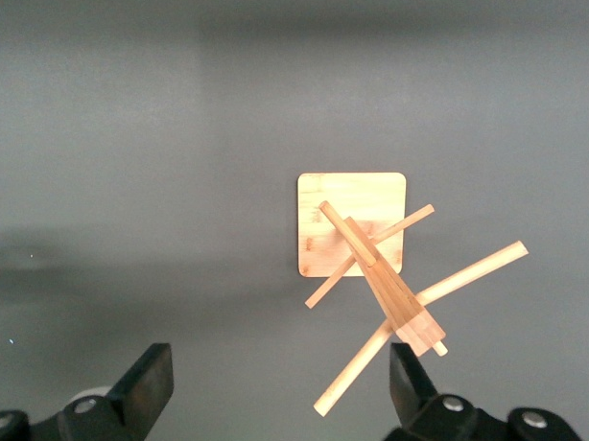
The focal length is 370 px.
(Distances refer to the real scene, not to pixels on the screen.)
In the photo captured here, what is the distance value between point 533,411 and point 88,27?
64.1 cm

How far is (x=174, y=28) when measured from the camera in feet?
1.720

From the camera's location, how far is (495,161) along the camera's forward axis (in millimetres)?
560

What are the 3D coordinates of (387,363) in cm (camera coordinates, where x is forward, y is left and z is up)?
(61.8, -15.6, -24.1)

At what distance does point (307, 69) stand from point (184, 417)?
60.2 cm

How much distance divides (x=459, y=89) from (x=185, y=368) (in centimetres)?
61.5

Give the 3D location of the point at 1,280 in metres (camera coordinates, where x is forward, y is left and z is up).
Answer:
(0.586, 0.465, -0.095)

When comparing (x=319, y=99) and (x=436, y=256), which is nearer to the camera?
(x=319, y=99)

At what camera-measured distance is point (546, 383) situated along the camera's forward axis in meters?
0.628

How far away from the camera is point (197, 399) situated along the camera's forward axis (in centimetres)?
62.5

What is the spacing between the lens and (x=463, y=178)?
565mm

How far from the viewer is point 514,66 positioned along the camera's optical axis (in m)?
0.537

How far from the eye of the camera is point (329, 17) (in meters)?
0.524

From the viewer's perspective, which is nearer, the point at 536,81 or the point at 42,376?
the point at 536,81

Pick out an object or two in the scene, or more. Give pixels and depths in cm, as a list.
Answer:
- rack (373, 267): 34.3 cm

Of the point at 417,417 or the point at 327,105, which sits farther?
the point at 327,105

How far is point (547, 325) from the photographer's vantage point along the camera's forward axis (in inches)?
23.97

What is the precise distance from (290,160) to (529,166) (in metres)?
0.366
